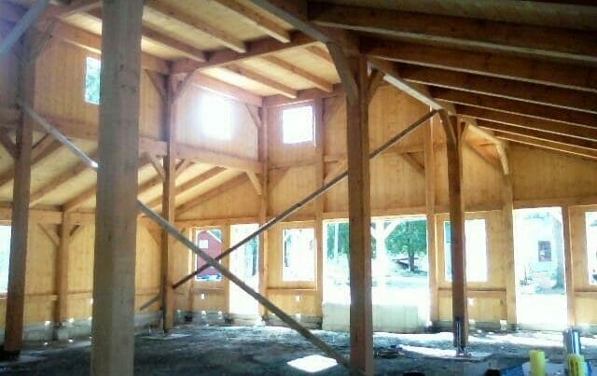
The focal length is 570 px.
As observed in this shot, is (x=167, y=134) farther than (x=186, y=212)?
No

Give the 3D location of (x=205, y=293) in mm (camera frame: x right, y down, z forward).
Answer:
(-2355, 2674, 14578)

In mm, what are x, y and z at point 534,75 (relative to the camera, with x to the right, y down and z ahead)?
(2353, -1123, 5719)

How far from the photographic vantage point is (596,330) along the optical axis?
10.5 metres

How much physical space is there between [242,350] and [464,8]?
6.50 m

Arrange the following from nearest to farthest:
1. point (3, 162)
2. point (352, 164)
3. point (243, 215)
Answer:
point (352, 164) < point (3, 162) < point (243, 215)

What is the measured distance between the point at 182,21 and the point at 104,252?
20.7 ft

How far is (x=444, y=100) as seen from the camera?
848 centimetres

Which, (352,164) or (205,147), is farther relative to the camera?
(205,147)

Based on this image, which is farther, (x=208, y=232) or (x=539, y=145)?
(x=208, y=232)

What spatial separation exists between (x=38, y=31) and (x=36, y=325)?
593 cm

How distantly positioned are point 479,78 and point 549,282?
55.8 feet

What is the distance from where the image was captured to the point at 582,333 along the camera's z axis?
10.6 m

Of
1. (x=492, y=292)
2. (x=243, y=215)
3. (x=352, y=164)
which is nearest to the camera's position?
(x=352, y=164)

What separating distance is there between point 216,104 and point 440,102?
5.90 meters

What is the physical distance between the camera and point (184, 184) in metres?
13.6

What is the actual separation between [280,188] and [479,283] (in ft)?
16.9

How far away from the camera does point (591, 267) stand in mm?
10742

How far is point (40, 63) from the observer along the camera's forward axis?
9.19 m

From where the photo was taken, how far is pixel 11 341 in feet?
26.9

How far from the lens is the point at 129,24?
130 inches

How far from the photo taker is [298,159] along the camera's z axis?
45.3ft

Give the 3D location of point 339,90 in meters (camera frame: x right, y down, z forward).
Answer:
(0.92, -2.23, 13.08)
